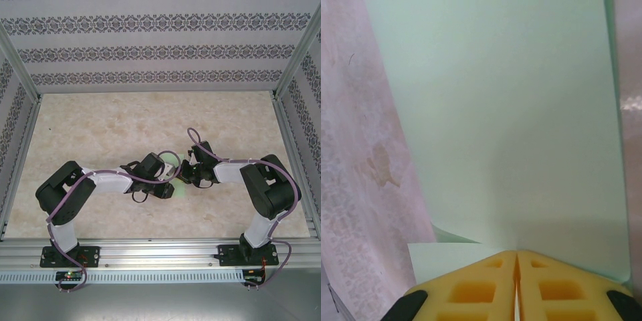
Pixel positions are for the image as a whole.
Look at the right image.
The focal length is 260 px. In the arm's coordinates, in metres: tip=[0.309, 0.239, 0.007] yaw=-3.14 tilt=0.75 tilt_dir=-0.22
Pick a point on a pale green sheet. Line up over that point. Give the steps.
Pale green sheet: pixel (511, 120)
Going straight down, the gripper lands at: (522, 260)
Gap right in the image ≈ -0.002 m
Gap up in the image ≈ 0.050 m
Image right, in the arm's axes = (cos(yaw), sin(yaw)) = (cos(-3.14), sin(-3.14)) = (-1.000, -0.002)
Image up, in the arm's axes = (-sin(yaw), cos(yaw)) = (0.002, -1.000)
Move = gap right × image right + gap up × image up = -0.002 × (-1.000, -0.002) + 0.050 × (0.002, -1.000) = (0.002, -0.050) m
Goal = tip + move = (0.309, 0.239) + (0.002, -0.050) = (0.311, 0.189) m
Length of the move = √(0.002² + (-0.050)²) = 0.050 m
Lined up before moving (within 0.02 m)? 0.050 ≥ 0.02, so no
